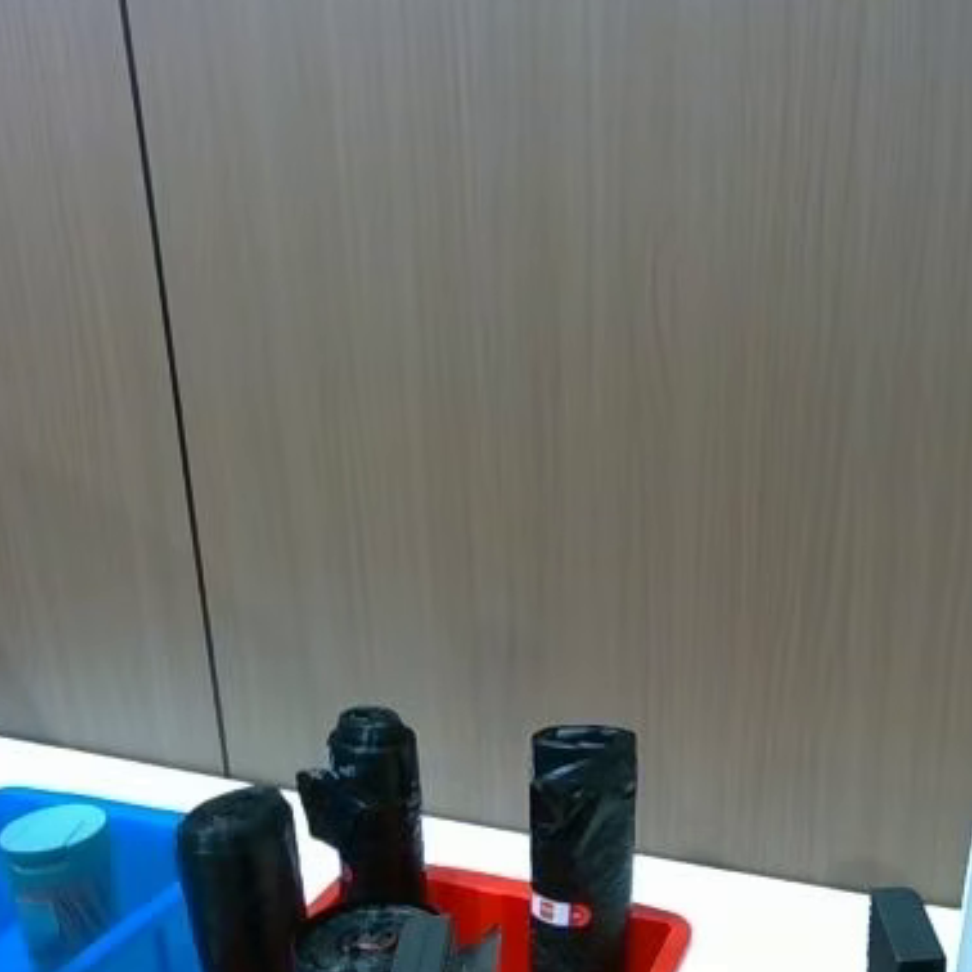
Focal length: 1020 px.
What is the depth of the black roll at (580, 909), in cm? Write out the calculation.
Real span ≈ 4.0 cm
Edges: (534, 907), (626, 911)
Span in pixels = sqrt((626 - 534)^2 + (911 - 907)^2) = 92 px
Depth = focal length * real span / span in pixels = 1020 * 4.0 / 92 = 44.3 cm
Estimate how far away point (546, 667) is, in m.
0.637
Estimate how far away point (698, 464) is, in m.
0.569
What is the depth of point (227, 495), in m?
0.671
